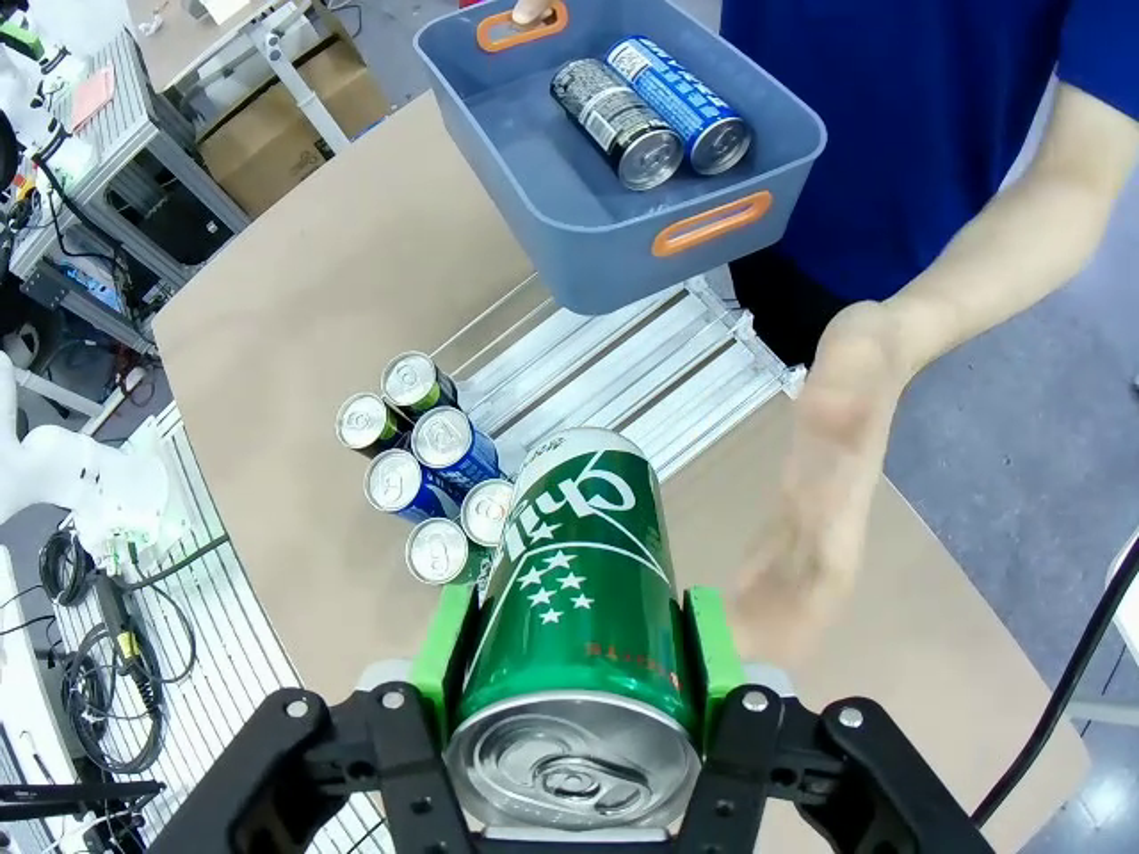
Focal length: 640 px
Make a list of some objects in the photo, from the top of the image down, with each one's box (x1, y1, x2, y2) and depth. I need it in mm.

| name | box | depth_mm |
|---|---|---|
| blue beer can | [607, 36, 751, 176] | 398 |
| cardboard box | [199, 41, 390, 217] | 1664 |
| blue beer can | [411, 407, 502, 493] | 506 |
| blue beer can | [365, 450, 459, 523] | 501 |

